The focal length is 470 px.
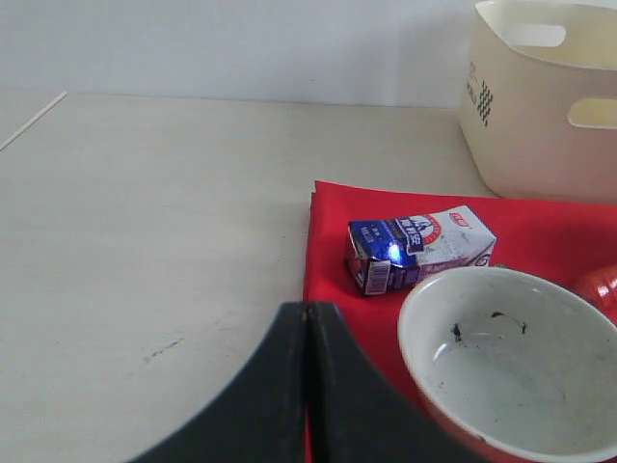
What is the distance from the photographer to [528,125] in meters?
0.425

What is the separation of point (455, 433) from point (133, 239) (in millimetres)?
301

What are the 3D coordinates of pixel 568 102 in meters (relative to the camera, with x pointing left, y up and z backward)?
(-0.217, 0.089, -0.397)

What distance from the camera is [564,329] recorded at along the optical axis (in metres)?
0.291

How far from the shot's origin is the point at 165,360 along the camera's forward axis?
0.315 m

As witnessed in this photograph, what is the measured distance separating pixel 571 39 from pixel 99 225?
58.0 cm

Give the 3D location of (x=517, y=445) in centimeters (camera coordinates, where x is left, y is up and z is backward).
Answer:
(-11.6, -12.9, -26.3)

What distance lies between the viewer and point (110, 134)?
57.4 centimetres

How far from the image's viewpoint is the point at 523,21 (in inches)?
22.93

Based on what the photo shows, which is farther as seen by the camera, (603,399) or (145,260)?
(145,260)

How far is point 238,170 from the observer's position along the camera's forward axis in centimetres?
51.6

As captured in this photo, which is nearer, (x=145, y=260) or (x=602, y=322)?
(x=602, y=322)

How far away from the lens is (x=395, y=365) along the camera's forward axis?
309mm

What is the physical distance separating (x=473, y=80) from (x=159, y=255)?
380mm

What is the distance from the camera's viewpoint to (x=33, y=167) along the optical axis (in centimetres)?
50.8

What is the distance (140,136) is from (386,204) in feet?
1.046
